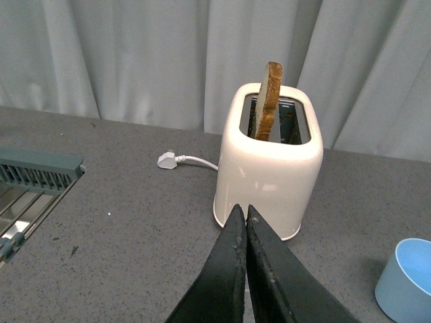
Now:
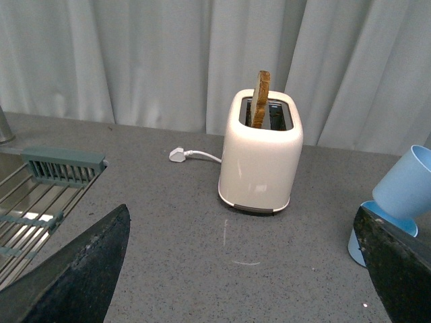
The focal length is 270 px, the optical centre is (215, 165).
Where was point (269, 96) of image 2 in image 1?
[280, 93]
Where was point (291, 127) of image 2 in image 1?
[308, 138]
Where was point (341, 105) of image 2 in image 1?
[365, 103]
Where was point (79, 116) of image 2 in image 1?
[59, 108]
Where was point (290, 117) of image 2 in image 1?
[306, 122]
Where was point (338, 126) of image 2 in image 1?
[360, 128]
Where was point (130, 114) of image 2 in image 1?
[117, 107]
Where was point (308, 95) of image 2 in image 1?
[326, 91]
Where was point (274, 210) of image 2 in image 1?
[282, 239]
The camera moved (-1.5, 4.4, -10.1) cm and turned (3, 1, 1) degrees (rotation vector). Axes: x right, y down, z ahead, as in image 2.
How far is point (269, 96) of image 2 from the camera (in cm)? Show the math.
Match in image 1: (280, 93)
Lens distortion: small
With the camera's turn undone = (280, 93) rotated by (-3, -1, -1) degrees = (273, 107)
Parallax in y = 107 - 96 = 11 px
Pixels from centre = 107 - 165 = -58 px
Depth = (focal length * move down - pixels from centre * move ahead) / parallax = (270 * 4.4 - (-58) * (-10.1)) / 11 = (1188 - 585.8) / 11 = 602.2 / 11 = 54.7 cm
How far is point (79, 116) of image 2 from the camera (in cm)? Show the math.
Match in image 1: (59, 108)
Lens distortion: small
With the camera's turn undone = (59, 108) rotated by (-3, -1, -1) degrees = (53, 125)
Parallax in x = 53 - 79 = -26 px
Pixels from centre = 53 - 215 = -162 px
Depth = (focal length * move right - pixels from centre * move ahead) / parallax = (270 * (-1.5) - (-162) * (-10.1)) / (-26) = (-405 - 1636.2) / (-26) = -2041.2 / (-26) = 78.5 cm
